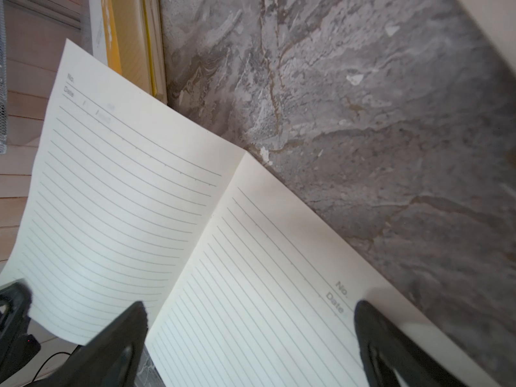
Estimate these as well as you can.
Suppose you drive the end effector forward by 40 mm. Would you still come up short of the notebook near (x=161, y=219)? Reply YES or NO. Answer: YES
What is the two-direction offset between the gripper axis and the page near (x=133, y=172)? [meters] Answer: 0.081 m to the left, 0.034 m up
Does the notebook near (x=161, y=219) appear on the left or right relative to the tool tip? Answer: Left
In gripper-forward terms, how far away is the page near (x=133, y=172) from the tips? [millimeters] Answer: About 71 mm
